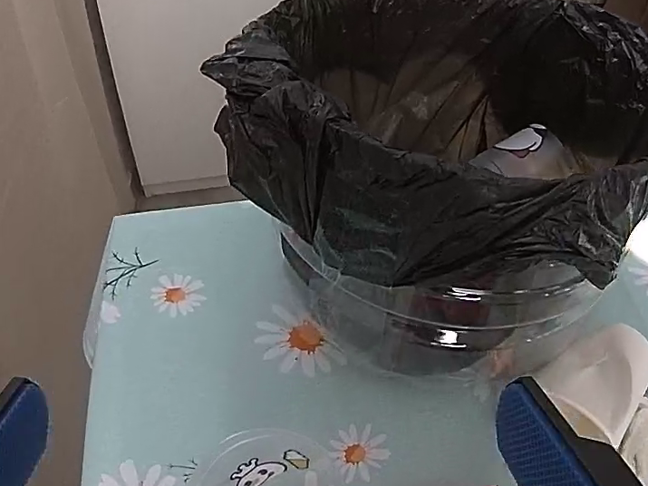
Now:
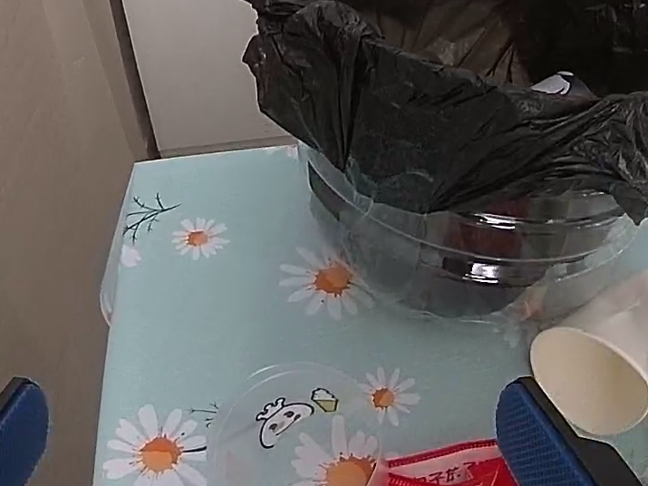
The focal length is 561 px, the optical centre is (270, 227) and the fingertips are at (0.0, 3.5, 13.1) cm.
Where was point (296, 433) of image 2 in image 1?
out of view
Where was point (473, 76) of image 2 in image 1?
[434, 160]
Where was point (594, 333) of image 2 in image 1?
[560, 391]
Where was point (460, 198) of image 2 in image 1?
[424, 274]
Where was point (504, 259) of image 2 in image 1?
[470, 327]
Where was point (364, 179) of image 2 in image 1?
[331, 252]
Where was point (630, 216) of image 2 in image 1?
[594, 283]
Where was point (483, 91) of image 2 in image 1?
[443, 177]
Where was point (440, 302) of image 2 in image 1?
[410, 363]
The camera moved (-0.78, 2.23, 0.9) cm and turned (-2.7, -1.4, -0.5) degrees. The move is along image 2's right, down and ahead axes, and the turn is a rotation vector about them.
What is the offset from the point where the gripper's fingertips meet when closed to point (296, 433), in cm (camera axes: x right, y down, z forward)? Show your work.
Match in image 1: out of view, so can't triangulate
Estimated depth ≈ 29.4 cm
Right of the camera ≈ 1.4 cm
Down from the camera ≈ 11.3 cm
Offset = (right, down, depth) - fingertips = (1.4, 11.3, 29.4) - (0.0, 3.5, 13.1) = (1.4, 7.8, 16.3) cm
Would closing now pinch that exact spot? no
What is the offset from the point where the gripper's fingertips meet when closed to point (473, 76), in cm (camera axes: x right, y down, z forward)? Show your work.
Match in image 1: (434, 160)
Lens distortion: too large to triangulate
Estimated depth ≈ 19.1 cm
Right of the camera ≈ 7.4 cm
Down from the camera ≈ -5.5 cm
Offset = (right, down, depth) - fingertips = (7.4, -5.5, 19.1) - (0.0, 3.5, 13.1) = (7.4, -9.0, 6.0) cm
Would closing now pinch that exact spot? no
